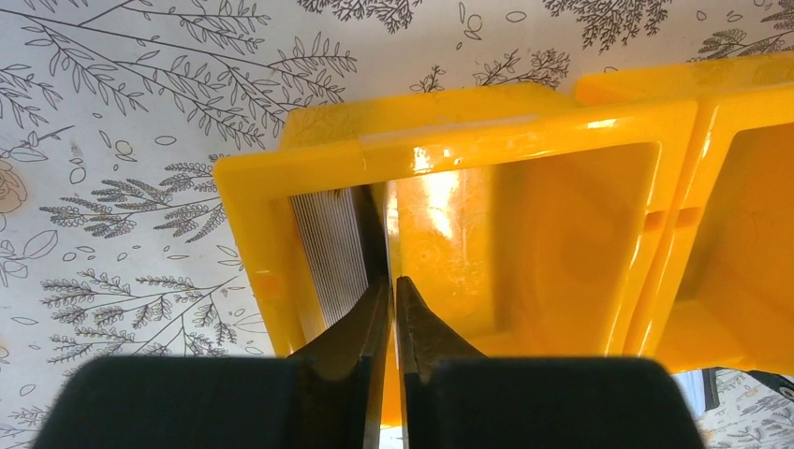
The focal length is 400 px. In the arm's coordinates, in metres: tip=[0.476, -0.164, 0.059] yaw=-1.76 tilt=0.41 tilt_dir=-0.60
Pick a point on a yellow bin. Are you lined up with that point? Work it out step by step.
Yellow bin: pixel (713, 320)
Spot straight below the gripper: (376, 219)
Offset right in the image ≈ 0.198 m
Offset up in the image ≈ -0.073 m
Image right, in the arm's axes = (cos(yaw), sin(yaw)) = (cos(-1.76), sin(-1.76)) = (-0.188, -0.982)
Image up, in the arm's axes = (-sin(yaw), cos(yaw)) = (0.982, -0.188)
Move = offset right * image right + offset up * image up = 0.198 * (-0.188, -0.982) + (-0.073) * (0.982, -0.188) = (-0.109, -0.181) m
Target = tip + move = (0.476, -0.164) + (-0.109, -0.181) = (0.367, -0.345) m
Distance to move = sqrt((-0.109)^2 + (-0.181)^2) = 0.211 m
Lined up (within 0.02 m)? 0.211 >= 0.02, so no
